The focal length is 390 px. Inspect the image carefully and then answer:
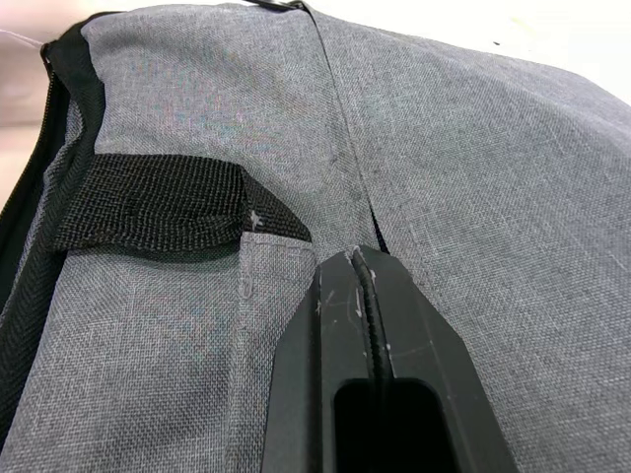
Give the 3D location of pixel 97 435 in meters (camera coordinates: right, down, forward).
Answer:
(-0.041, 0.038, 0.071)

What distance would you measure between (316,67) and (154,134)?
0.06 metres

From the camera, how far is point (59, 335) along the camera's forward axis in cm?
8.2

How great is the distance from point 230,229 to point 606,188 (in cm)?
9.9

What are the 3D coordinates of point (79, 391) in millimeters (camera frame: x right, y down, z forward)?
(-47, 31, 76)

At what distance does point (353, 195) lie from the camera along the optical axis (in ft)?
0.36

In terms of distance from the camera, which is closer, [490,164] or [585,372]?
[585,372]

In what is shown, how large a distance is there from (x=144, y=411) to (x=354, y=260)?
2.01 inches

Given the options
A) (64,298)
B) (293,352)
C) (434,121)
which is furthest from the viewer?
(434,121)

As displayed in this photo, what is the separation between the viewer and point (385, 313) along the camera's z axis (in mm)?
67

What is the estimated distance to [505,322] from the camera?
8.2 cm

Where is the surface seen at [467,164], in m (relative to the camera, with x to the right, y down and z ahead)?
(0.043, -0.019, 0.110)

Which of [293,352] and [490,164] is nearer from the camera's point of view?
[293,352]

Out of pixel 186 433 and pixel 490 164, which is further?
pixel 490 164

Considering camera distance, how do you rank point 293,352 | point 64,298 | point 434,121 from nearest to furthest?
point 293,352
point 64,298
point 434,121

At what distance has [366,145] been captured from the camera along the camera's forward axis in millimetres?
117

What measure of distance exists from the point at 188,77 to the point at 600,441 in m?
0.15

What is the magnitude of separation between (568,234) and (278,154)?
0.265ft

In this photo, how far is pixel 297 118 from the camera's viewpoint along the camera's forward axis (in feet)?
0.41

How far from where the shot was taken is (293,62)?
13.4cm

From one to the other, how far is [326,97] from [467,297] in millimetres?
77

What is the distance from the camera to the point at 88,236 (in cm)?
9.5

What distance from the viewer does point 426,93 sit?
123mm
